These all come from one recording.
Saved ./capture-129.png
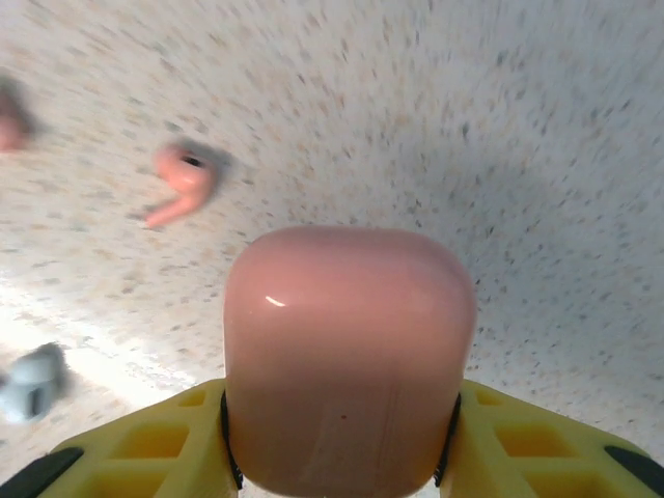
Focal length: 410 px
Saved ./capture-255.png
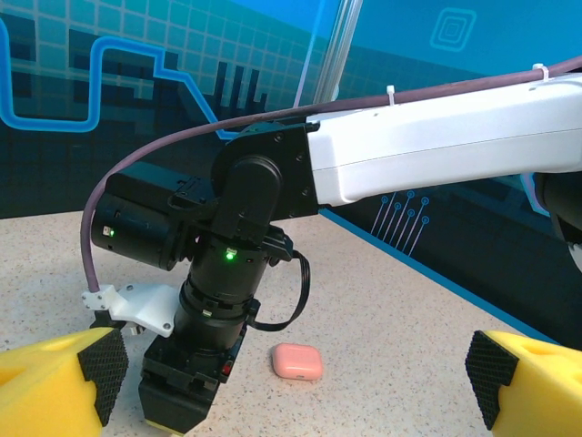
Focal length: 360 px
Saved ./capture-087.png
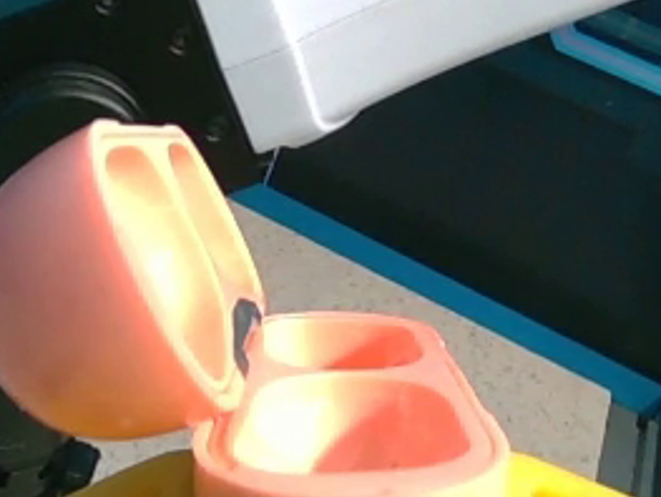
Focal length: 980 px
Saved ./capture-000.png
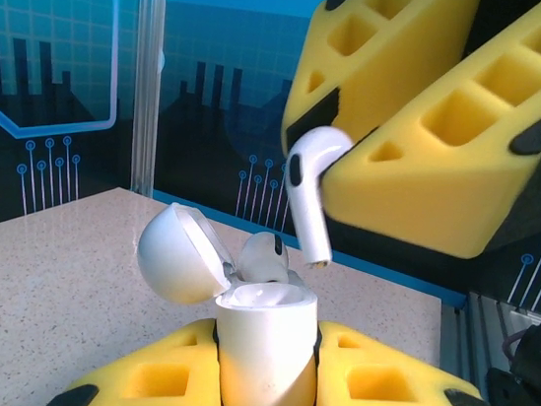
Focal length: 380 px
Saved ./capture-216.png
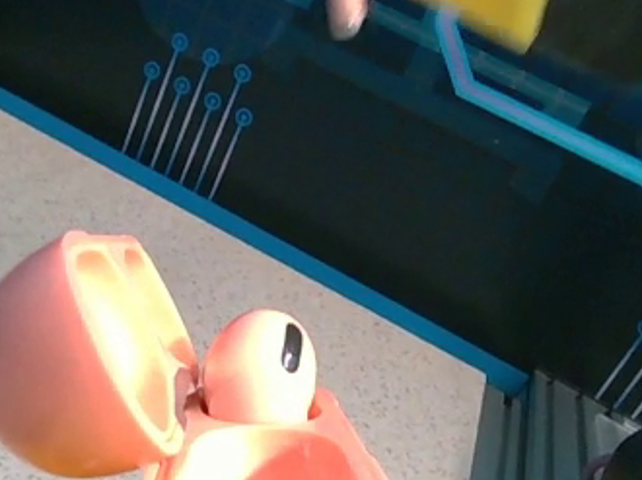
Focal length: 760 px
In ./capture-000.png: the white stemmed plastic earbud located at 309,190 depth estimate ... 3.2 inches
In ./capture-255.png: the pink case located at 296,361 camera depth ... 16.1 inches
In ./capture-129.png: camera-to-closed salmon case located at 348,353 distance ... 2.6 inches
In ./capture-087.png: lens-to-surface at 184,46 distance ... 8.0 inches
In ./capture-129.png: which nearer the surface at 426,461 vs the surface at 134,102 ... the surface at 426,461
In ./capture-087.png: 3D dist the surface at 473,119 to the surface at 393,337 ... 26.6 inches
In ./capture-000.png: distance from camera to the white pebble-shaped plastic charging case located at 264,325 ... 2.7 inches
